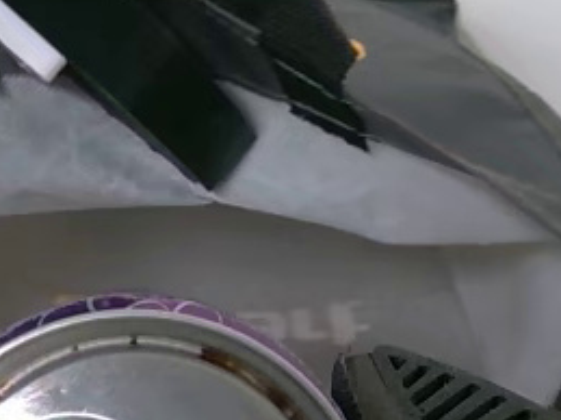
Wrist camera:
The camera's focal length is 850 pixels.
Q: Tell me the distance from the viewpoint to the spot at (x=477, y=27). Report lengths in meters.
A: 0.540 meters
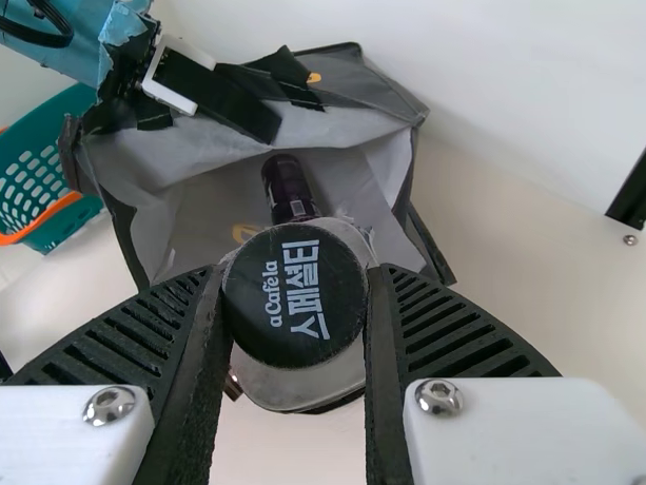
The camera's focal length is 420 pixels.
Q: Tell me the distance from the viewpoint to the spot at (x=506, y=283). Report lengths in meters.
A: 0.456 meters
